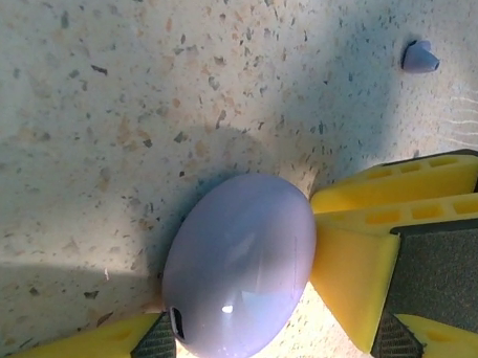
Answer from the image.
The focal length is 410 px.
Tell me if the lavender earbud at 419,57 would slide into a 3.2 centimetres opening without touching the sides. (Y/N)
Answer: Y
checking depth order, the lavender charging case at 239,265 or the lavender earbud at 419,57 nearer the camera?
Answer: the lavender charging case
